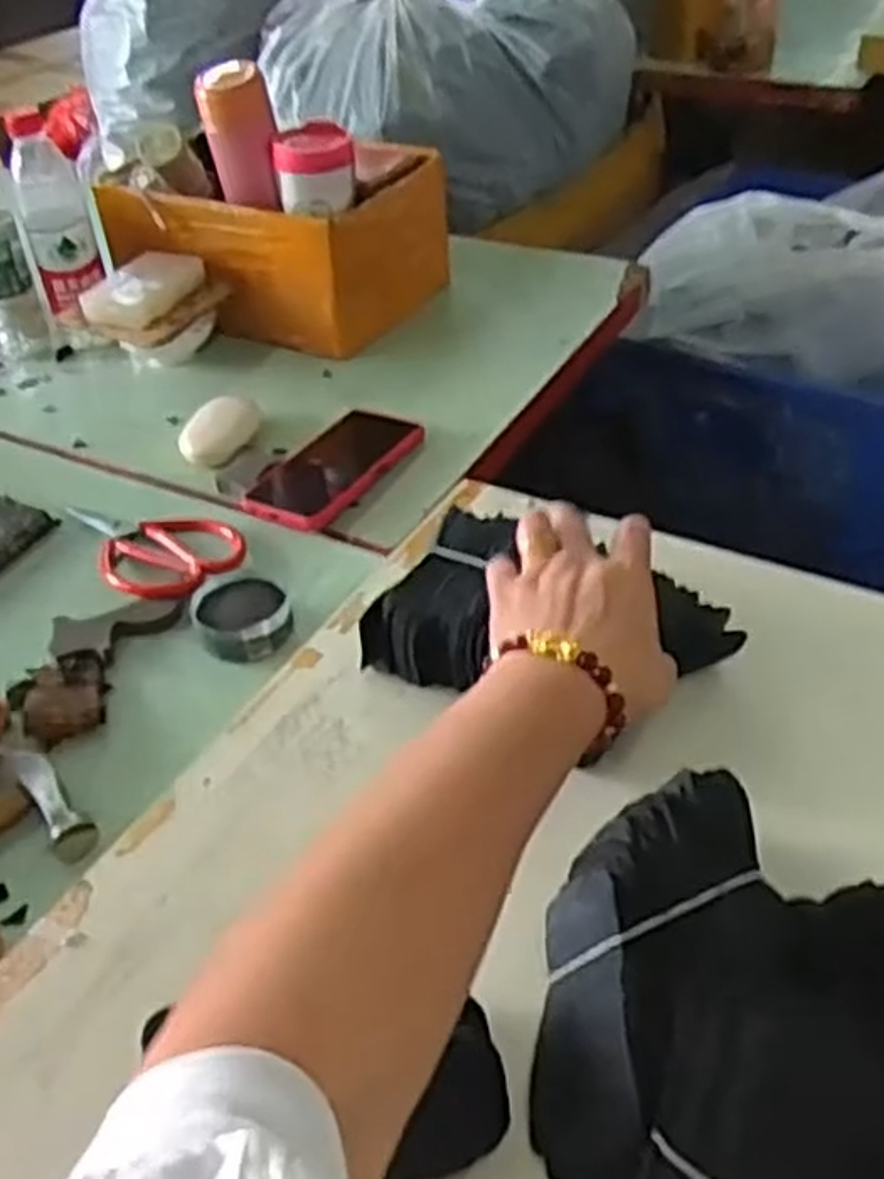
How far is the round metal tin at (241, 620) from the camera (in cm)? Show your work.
Edges: (190, 618), (294, 618)
Real size ≈ 7.0 cm
Size in the image = 294 - 190 = 104 px
Focal length ≈ 1100 px
Depth = focal length · real size / size in the image = 1100 · 7.0 / 104 = 74.0 cm
